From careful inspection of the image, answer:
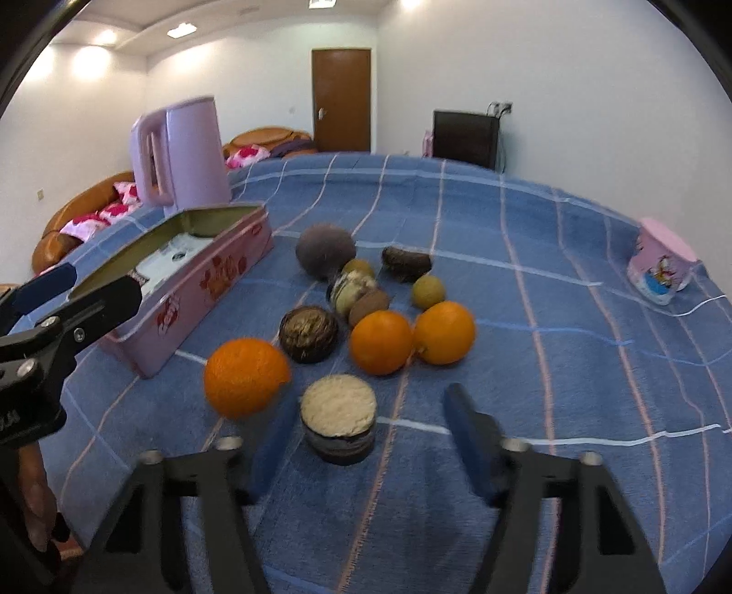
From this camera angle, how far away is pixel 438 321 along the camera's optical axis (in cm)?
15.4

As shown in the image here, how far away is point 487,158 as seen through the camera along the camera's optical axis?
4.315ft

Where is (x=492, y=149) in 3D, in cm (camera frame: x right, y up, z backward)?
(68.3, 91.5, -125.1)

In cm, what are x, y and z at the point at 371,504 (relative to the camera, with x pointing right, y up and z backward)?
(0.1, -8.2, -10.2)

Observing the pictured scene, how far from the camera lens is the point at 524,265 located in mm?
258

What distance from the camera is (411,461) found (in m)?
0.118

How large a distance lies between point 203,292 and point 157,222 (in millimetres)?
361

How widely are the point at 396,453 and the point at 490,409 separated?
0.057m

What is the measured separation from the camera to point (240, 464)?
64 millimetres

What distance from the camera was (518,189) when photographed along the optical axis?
0.330m

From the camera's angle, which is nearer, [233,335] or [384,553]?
[384,553]

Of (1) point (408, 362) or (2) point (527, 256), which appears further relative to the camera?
(2) point (527, 256)

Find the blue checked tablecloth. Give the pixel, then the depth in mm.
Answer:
(571, 365), 154 mm

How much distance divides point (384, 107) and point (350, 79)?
2.496 feet

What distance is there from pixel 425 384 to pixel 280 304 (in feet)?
0.402

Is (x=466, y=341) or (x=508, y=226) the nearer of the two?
(x=466, y=341)

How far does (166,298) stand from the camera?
6.13 inches

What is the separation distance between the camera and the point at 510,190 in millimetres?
333
